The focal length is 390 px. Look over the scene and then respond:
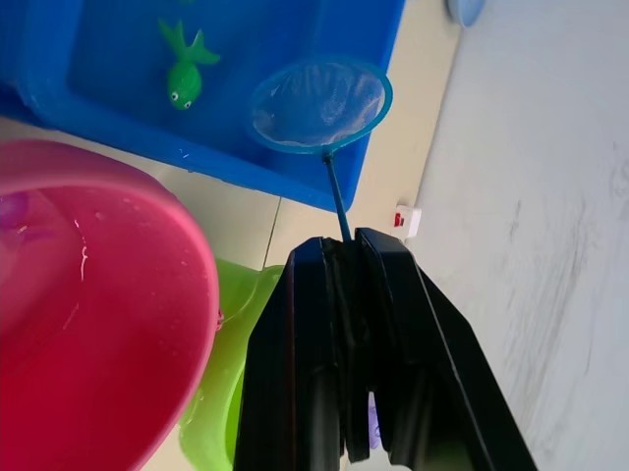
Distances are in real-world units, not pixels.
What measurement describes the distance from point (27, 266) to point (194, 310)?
0.255 feet

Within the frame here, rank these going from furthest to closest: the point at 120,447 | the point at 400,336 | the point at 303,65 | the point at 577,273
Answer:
the point at 577,273
the point at 303,65
the point at 120,447
the point at 400,336

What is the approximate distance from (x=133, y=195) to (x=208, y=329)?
64 mm

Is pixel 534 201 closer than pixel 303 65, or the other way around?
pixel 303 65

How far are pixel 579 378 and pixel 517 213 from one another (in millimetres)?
267

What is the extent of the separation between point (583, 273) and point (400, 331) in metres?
0.656

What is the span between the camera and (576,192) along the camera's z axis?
0.589 meters

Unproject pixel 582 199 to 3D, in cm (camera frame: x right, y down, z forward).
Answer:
(41.1, -5.0, 58.5)

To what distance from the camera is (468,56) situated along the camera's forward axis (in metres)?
0.644

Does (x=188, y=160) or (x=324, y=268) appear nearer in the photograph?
(x=324, y=268)

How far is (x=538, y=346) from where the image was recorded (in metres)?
0.606

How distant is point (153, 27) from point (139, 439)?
181 millimetres

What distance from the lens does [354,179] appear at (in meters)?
0.299

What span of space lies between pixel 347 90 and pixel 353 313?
0.151m

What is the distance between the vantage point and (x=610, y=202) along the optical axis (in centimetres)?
56.6

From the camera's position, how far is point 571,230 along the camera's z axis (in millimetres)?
591

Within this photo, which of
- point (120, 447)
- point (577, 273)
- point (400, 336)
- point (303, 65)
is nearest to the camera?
point (400, 336)

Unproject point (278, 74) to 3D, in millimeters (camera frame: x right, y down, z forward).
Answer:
(-19, -85, 205)

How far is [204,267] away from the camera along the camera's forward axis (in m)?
0.139

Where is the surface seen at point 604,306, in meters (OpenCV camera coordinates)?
(0.430, 0.110, 0.563)

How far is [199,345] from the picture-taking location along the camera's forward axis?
5.93 inches

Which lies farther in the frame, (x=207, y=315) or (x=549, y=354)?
(x=549, y=354)

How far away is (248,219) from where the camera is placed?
0.293m
